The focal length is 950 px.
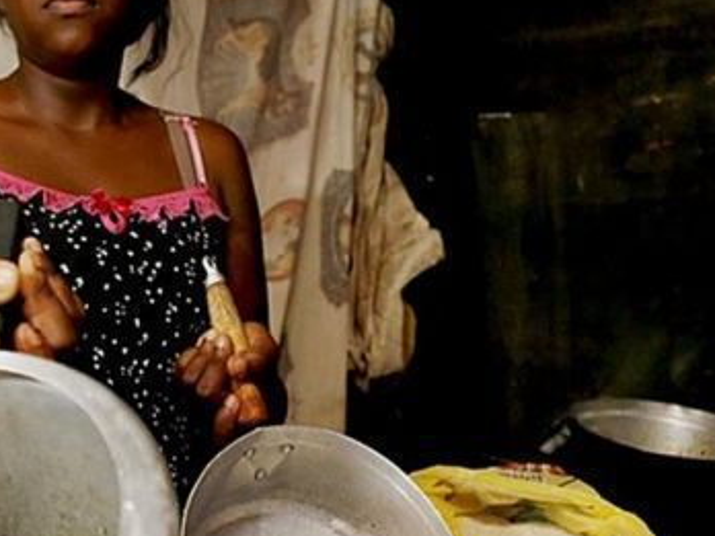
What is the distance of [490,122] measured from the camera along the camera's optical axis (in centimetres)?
204

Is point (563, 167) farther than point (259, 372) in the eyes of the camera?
Yes

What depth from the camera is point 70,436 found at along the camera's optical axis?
58 centimetres

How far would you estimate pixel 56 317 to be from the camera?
60cm

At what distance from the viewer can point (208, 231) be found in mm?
986

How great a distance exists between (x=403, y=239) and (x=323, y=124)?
33 centimetres

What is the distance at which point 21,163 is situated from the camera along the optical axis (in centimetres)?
94

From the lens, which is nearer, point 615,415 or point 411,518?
point 411,518

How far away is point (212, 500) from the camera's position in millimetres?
774

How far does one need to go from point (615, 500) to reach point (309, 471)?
0.70 metres

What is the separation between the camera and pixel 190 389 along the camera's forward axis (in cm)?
83

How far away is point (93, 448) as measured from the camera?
1.88ft

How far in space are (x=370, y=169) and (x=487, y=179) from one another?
25cm

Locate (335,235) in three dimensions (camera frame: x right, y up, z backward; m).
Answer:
(-0.05, 0.07, -2.00)

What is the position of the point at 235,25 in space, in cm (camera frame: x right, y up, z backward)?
(-24, 46, -181)

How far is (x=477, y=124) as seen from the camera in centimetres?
206

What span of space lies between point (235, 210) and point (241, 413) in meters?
0.35

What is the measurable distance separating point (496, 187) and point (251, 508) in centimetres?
131

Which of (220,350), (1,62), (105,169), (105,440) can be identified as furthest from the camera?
(1,62)

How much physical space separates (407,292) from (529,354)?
30 cm

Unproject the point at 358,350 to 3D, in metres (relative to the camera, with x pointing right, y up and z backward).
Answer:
(0.00, -0.18, -2.09)

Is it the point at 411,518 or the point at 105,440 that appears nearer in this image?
the point at 105,440

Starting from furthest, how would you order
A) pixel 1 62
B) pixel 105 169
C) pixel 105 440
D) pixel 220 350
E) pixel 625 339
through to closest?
1. pixel 625 339
2. pixel 1 62
3. pixel 105 169
4. pixel 220 350
5. pixel 105 440
